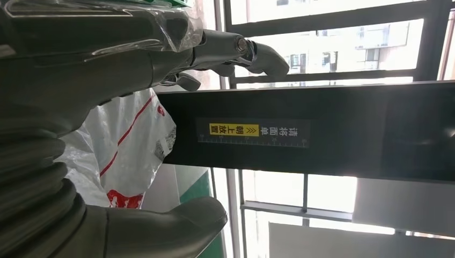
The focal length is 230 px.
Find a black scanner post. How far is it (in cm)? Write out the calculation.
Position in the image: (322, 132)
Endpoints: (306, 87), (306, 173)
Size in the image = 173 - 87 = 86 px
Real size ≈ 14.3 cm
Distance = focal length × real size / size in the image = 230 × 14.3 / 86 = 38.2 cm
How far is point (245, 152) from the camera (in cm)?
42.7
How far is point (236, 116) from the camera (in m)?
0.413
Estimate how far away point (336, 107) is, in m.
0.354
